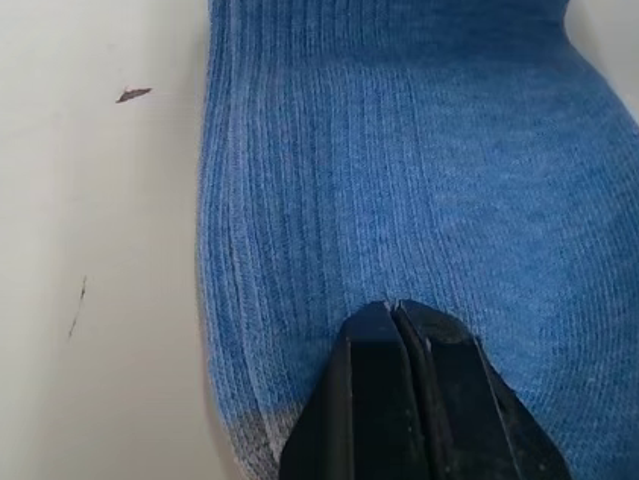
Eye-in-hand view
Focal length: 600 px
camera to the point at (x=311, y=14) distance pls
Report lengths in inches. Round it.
5 inches.
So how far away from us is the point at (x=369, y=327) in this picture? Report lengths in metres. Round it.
0.08 metres.
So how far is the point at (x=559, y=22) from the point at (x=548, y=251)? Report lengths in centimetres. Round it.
5 centimetres.
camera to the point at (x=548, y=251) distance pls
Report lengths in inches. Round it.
4 inches.
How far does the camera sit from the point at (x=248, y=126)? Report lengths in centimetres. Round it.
11 centimetres.
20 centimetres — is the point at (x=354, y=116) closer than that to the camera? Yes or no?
Yes.
